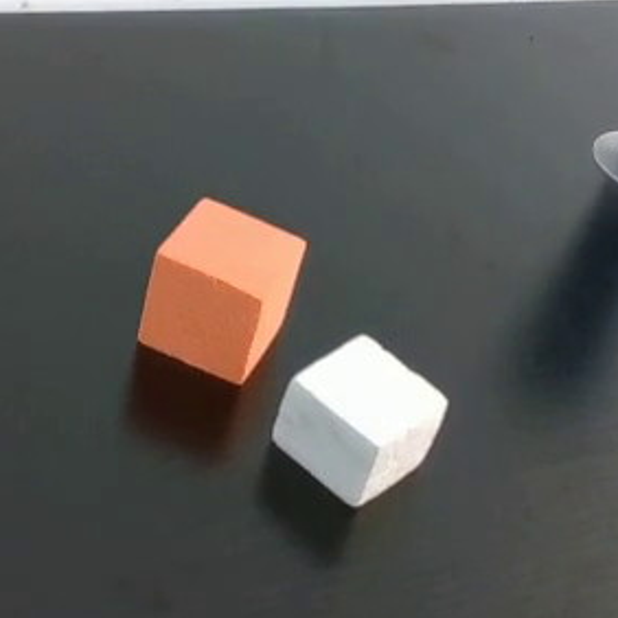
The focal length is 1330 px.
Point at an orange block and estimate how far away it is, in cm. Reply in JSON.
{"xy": [226, 270], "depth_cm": 39.7}
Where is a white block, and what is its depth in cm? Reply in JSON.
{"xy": [358, 417], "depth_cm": 37.1}
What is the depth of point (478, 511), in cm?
39.3
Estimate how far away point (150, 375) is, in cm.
40.7
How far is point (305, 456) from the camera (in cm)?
38.7
